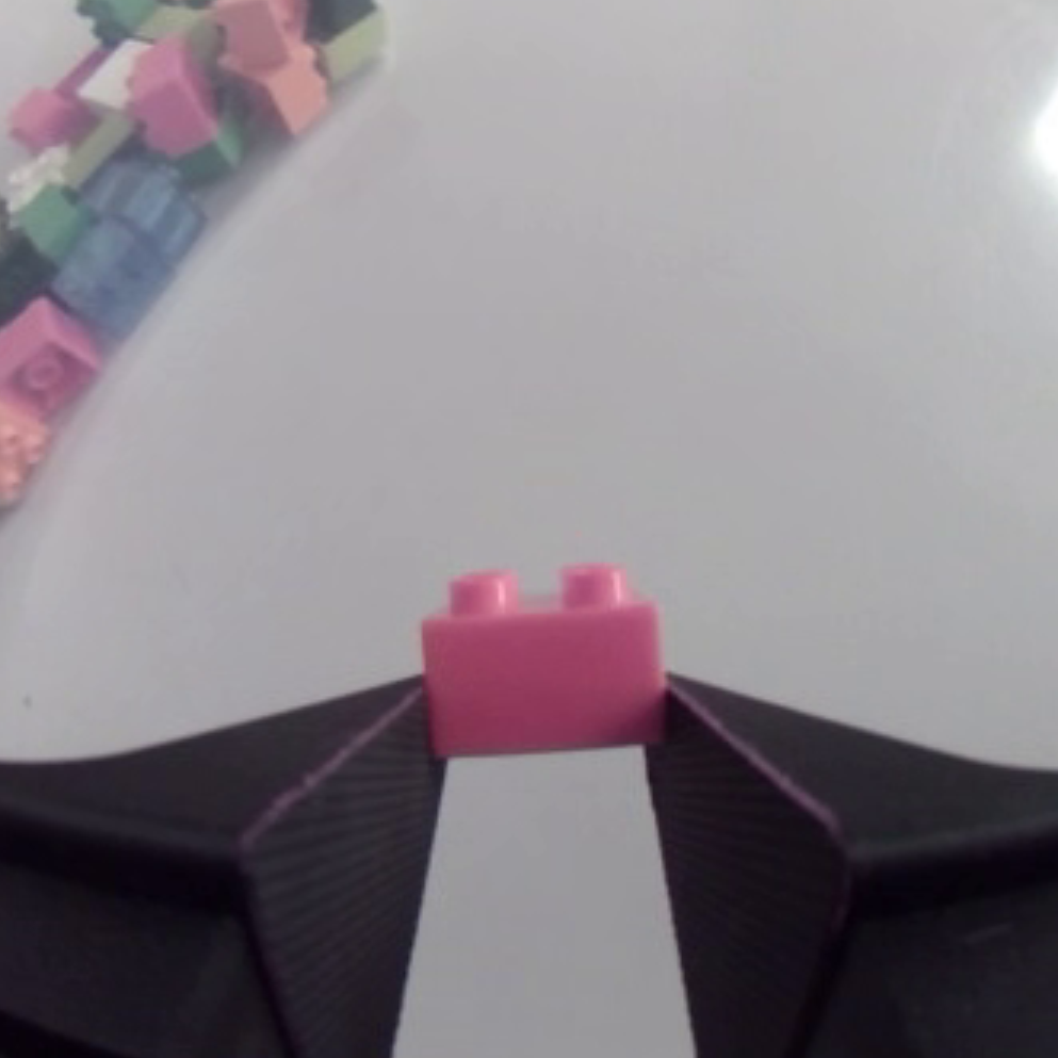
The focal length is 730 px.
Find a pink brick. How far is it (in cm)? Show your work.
Location: (544, 663)
Opposite edges: (427, 668), (660, 652)
Size in pixels = √((660 − 427)² + (668 − 652)²) = 234 px
Physical size ≈ 3.2 cm
Distance from the camera = focal length × physical size / size in pixels = 730 × 3.2 / 234 = 10.0 cm
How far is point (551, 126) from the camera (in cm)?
23.1
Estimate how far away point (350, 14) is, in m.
0.208
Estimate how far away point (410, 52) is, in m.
0.243
